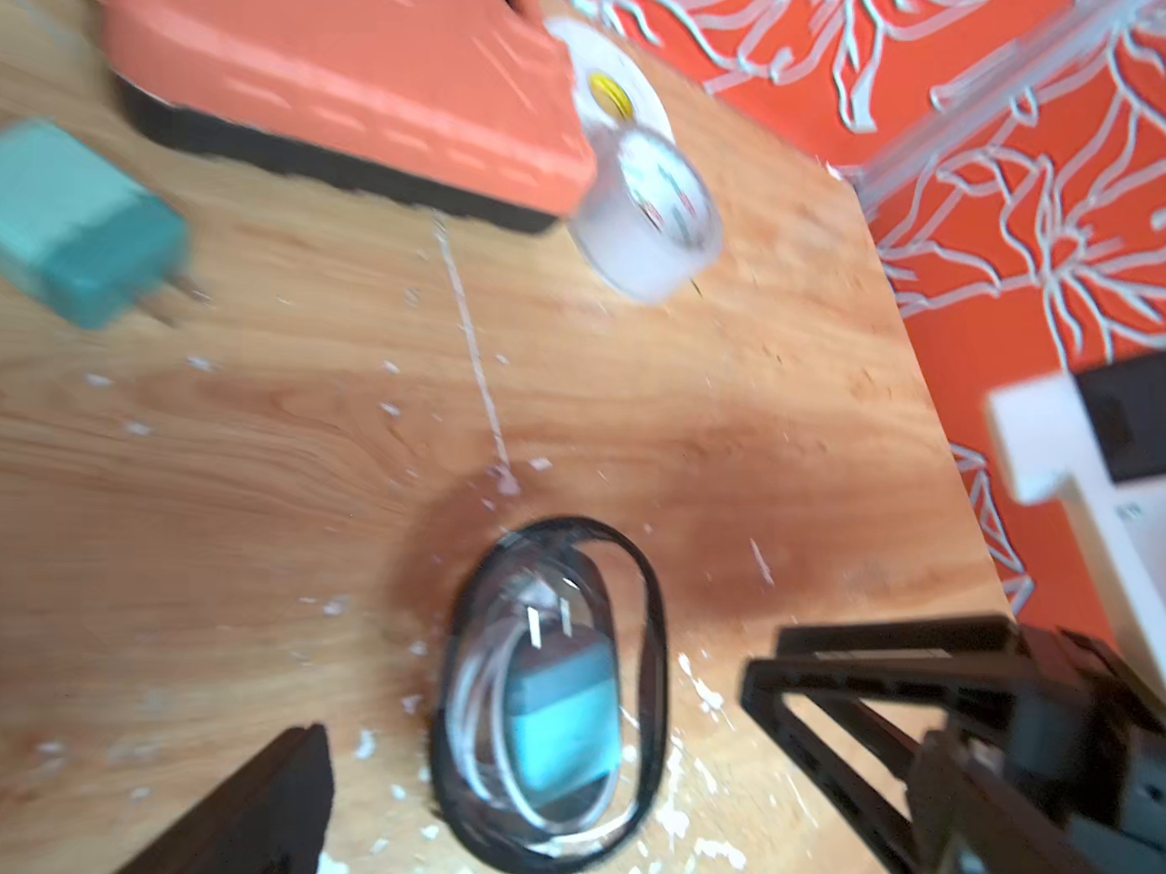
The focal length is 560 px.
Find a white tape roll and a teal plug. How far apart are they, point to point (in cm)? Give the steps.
White tape roll: at (648, 234), depth: about 31.9 cm
Teal plug: at (28, 199), depth: about 16.1 cm
Gap in the image plane: about 18.9 cm
Depth gap = 31.9 - 16.1 = 15.8 cm
Straight-line distance = sqrt(gap in the image plane^2 + depth gap^2) = sqrt(18.9^2 + 15.8^2) = 24.6 cm
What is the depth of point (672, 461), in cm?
33.1
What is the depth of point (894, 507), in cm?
48.8
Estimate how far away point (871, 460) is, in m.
0.490
